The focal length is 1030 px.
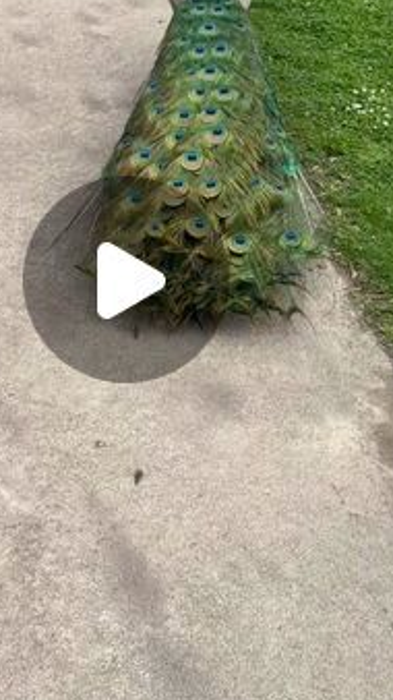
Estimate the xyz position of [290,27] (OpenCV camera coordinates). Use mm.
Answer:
(714, -2434, 7688)

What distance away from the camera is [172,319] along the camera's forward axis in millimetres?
4732

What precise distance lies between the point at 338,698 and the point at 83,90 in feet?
14.9

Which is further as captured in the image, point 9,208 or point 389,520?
point 9,208

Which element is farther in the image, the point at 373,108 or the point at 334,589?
the point at 373,108

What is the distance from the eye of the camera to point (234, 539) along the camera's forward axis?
4.00 m

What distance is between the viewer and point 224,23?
17.7 feet

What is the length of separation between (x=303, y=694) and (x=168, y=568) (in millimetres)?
663

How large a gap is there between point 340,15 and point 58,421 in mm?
4813

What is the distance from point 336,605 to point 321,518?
40cm

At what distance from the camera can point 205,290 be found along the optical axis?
4537 millimetres

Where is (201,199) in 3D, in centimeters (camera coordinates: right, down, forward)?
(2, -64, 437)

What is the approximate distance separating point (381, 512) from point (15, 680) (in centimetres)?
157

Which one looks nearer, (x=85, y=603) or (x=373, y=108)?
(x=85, y=603)

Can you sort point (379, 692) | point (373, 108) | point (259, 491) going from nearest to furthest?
point (379, 692), point (259, 491), point (373, 108)

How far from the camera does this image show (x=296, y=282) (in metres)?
5.09

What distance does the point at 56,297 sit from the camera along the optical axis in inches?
198

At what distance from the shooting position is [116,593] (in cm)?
377

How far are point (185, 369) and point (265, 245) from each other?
2.19ft

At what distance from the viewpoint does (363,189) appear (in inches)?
234

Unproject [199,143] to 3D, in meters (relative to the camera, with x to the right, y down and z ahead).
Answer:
(0.01, -0.91, 4.52)

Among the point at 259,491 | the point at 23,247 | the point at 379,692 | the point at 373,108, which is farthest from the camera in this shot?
the point at 373,108

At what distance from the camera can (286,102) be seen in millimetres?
6734
